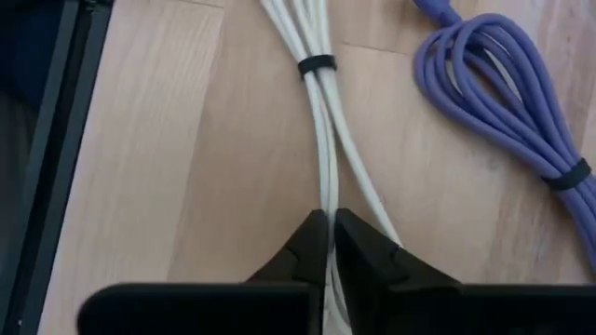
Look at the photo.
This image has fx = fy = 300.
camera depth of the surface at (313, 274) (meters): 0.060
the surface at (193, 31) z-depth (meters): 0.110
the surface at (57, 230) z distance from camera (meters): 0.109
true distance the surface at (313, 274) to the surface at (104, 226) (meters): 0.091
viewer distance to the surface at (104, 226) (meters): 0.111
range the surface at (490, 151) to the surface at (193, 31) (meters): 0.116
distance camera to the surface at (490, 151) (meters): 0.106
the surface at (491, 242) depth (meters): 0.106
